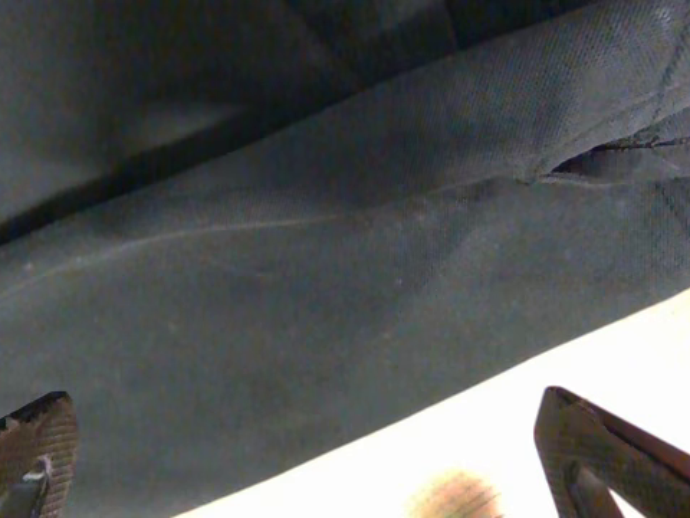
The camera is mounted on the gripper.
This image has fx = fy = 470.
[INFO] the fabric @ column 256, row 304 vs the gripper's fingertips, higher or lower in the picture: Higher
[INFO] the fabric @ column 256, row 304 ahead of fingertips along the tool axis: 0.074 m
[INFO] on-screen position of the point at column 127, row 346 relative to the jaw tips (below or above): Above
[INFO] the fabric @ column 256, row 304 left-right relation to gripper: Left
